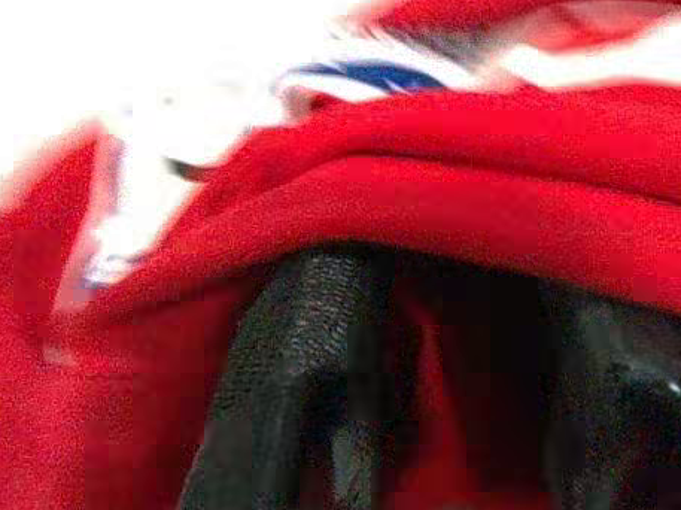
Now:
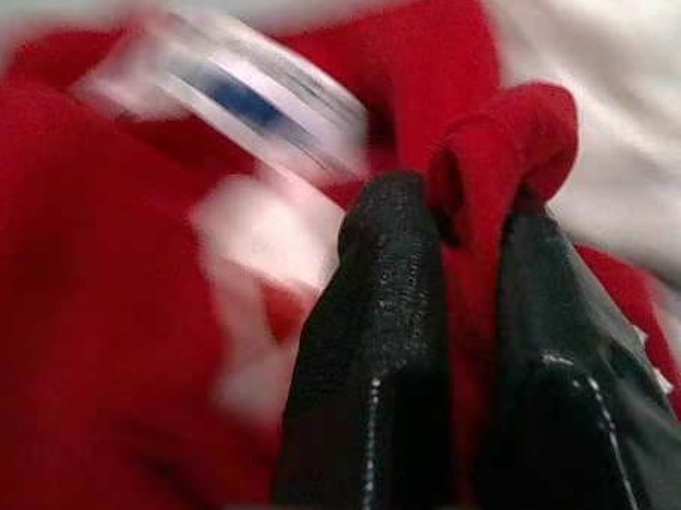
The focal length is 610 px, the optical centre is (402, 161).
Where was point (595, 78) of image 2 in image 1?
hidden
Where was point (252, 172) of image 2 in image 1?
hidden
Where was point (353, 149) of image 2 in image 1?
hidden
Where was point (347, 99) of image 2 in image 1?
hidden
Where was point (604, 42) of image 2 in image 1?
hidden
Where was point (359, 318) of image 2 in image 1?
on the gripper
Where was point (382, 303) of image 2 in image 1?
on the gripper
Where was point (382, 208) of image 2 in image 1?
on the gripper
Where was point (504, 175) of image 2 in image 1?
on the gripper
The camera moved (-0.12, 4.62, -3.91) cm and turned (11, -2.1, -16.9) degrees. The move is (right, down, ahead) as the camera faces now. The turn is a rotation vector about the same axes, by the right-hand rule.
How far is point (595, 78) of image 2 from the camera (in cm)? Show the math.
Match in image 1: hidden, so can't triangulate
Depth ≈ 17.0 cm
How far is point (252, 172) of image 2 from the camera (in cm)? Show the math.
Match in image 1: hidden, so can't triangulate
Depth ≈ 16.2 cm
